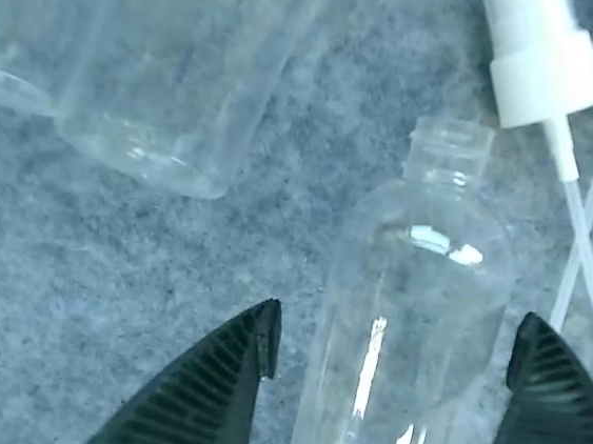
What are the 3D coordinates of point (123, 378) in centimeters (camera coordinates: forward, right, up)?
(14.7, -5.2, -4.8)

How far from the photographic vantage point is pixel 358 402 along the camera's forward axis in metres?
0.138

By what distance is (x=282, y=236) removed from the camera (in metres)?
0.135

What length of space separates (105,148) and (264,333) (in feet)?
0.231

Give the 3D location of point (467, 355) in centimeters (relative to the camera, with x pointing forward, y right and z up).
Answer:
(13.2, 4.8, -3.8)

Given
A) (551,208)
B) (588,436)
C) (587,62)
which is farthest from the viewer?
(551,208)

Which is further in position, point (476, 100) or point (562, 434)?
point (476, 100)

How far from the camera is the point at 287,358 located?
140 millimetres

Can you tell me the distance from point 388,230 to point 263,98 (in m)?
0.050

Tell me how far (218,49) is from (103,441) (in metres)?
0.097

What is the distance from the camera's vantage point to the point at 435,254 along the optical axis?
12.9 cm

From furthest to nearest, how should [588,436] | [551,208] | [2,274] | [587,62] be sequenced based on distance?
[2,274] → [551,208] → [587,62] → [588,436]

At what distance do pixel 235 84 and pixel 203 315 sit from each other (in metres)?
0.067

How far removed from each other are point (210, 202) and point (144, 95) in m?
0.034

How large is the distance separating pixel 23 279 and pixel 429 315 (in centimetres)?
12.0

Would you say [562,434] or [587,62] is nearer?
[562,434]

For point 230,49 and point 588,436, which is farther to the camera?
point 230,49

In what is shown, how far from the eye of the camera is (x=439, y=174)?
126mm

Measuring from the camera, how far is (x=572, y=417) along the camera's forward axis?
0.084 metres

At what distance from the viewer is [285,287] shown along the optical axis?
13.7 cm

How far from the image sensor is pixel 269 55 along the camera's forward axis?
0.128 metres

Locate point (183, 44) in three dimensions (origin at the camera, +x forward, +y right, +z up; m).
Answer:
(0.131, -0.030, 0.048)

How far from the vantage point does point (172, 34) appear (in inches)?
5.16
